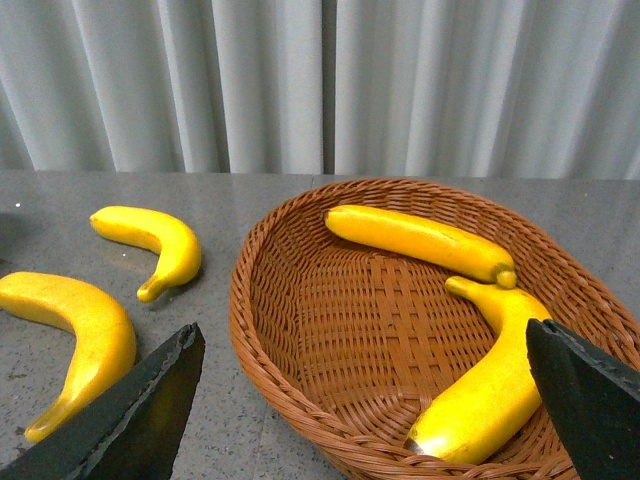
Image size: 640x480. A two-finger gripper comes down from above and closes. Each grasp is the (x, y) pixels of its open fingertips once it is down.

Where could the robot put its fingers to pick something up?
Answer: [[139, 266], [222, 256]]

